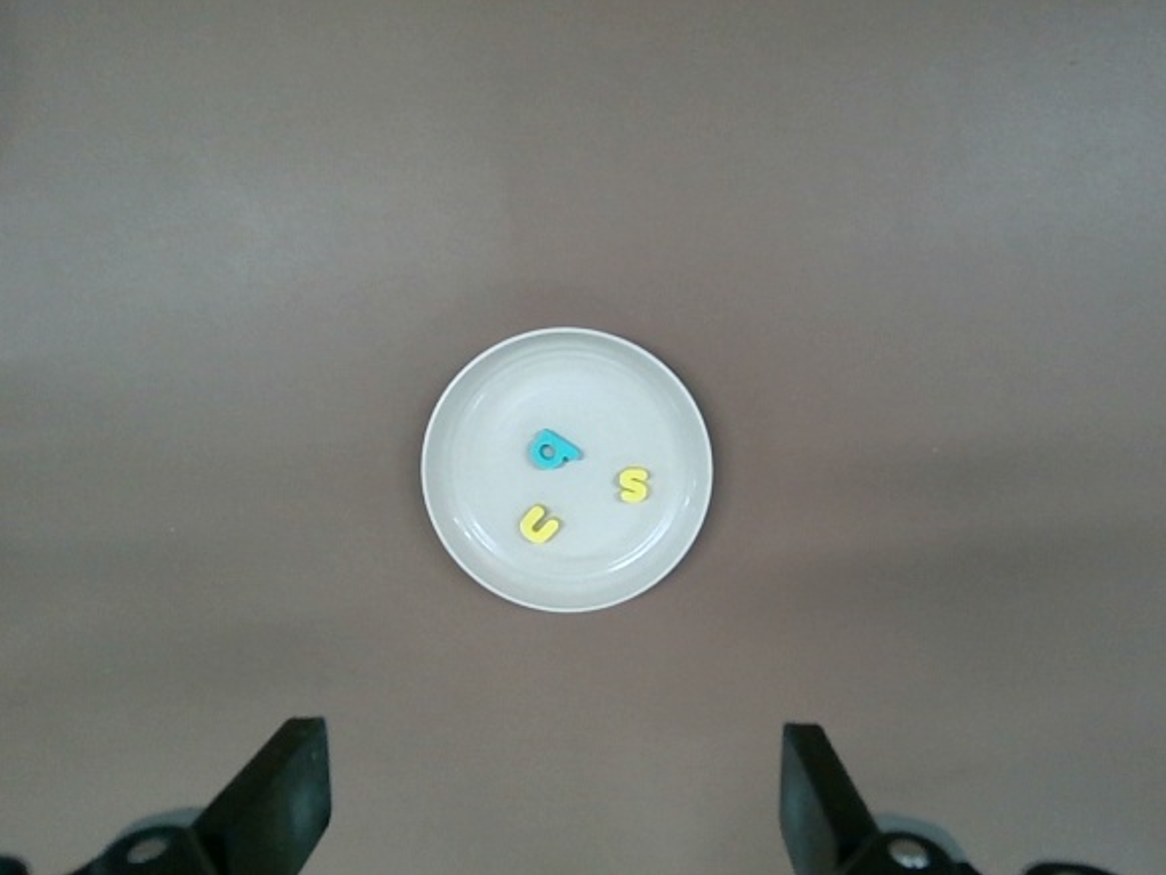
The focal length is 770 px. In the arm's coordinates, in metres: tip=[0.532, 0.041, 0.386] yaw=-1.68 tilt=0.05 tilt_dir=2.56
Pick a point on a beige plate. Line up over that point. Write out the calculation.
Beige plate: at (467, 405)
Going straight down, the gripper lands at: (604, 456)
Error right in the image ~ -0.094 m
Error up in the image ~ 0.038 m
Image right, in the arm's axes = (cos(yaw), sin(yaw)) = (cos(-1.68), sin(-1.68)) = (-0.109, -0.994)
Image up, in the arm's axes = (-sin(yaw), cos(yaw)) = (0.994, -0.109)
Move = error right * image right + error up * image up = -0.094 * (-0.109, -0.994) + 0.038 * (0.994, -0.109) = (0.048, 0.089) m
New position = tip + move = (0.532, 0.041) + (0.048, 0.089) = (0.580, 0.130) m
Distance to move = sqrt(0.048**2 + 0.089**2) = 0.101 m
Lined up before moving (within 0.02 m)? 0.101 >= 0.02, so no
